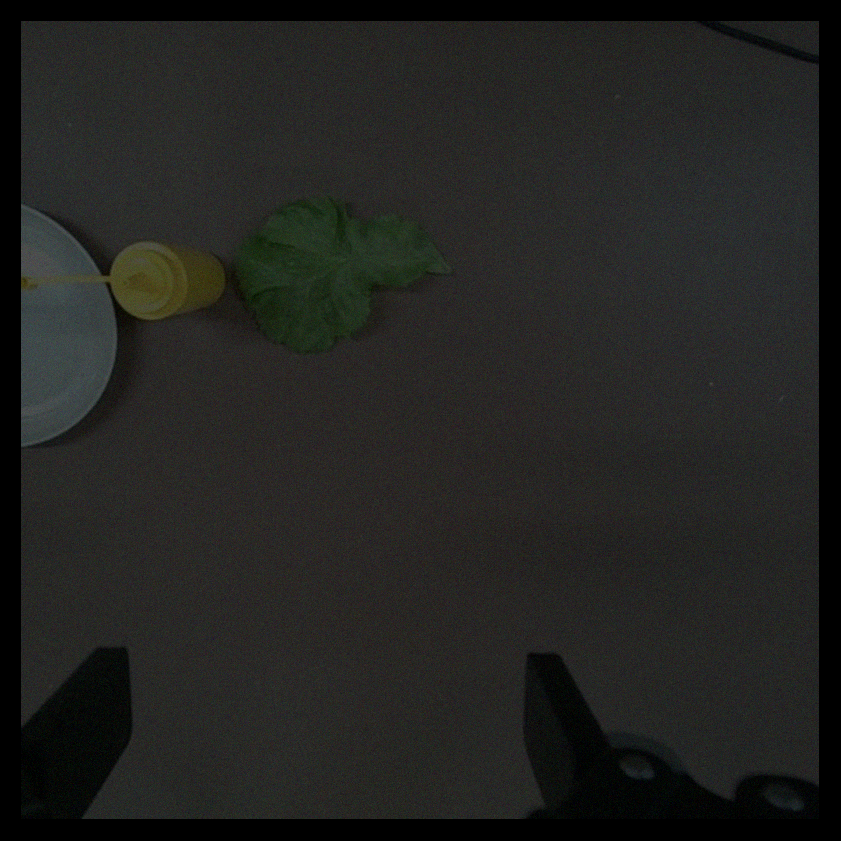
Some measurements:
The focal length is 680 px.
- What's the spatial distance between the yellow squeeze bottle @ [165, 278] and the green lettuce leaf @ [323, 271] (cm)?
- Just about 16.4 centimeters.
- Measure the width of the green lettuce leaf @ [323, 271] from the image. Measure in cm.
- Just about 14.3 centimeters.
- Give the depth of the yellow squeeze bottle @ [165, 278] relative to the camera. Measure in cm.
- The depth is 40.5 centimeters.
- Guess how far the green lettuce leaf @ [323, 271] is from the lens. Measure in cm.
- Close to 54.1 centimeters.
